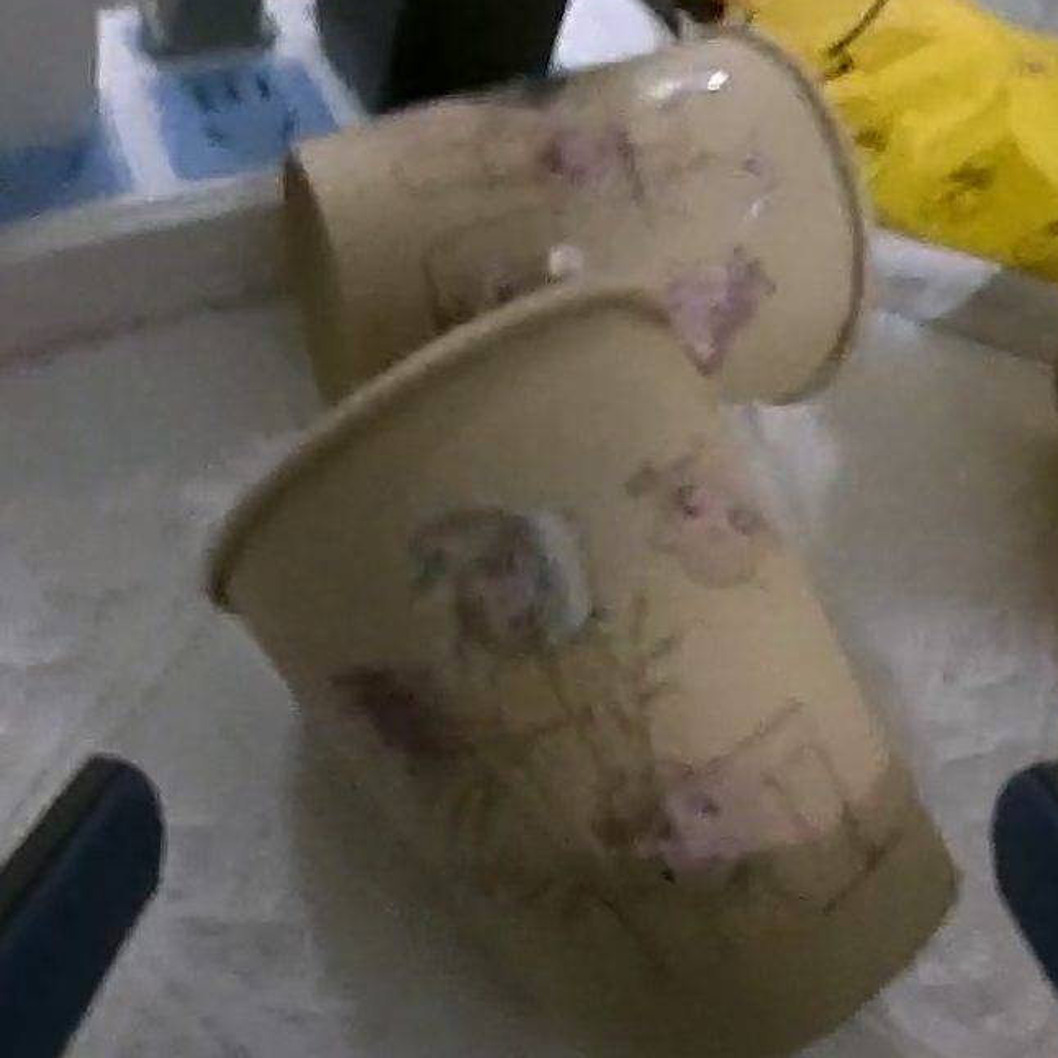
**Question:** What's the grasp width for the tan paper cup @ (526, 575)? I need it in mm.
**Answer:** About 55 mm

